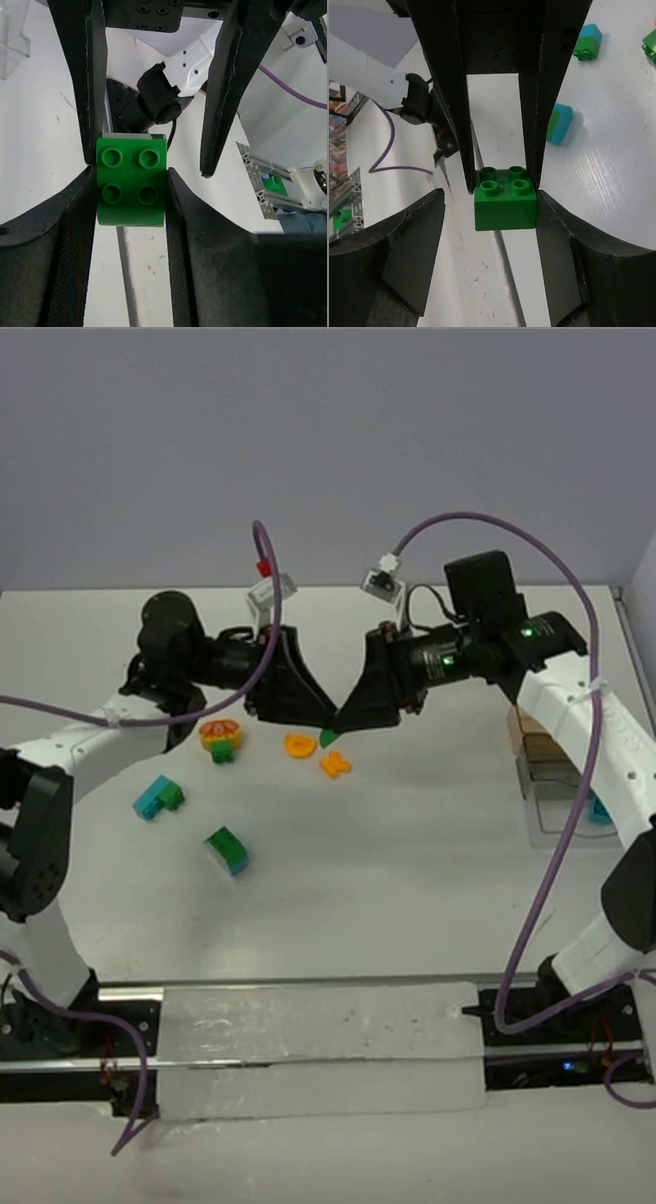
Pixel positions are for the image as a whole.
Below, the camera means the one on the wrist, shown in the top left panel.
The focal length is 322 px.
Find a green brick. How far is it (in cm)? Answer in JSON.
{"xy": [130, 194], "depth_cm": 14.4}
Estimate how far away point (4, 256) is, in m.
0.051
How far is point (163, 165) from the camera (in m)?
0.143
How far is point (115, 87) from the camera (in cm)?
64.1
